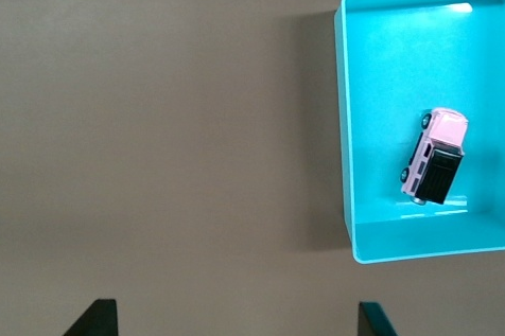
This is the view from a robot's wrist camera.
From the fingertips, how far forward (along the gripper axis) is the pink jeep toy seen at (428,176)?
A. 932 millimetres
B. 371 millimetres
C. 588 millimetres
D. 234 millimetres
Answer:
B
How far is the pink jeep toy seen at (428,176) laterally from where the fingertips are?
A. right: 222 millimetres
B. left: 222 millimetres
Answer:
A
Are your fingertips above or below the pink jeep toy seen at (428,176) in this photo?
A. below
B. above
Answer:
A
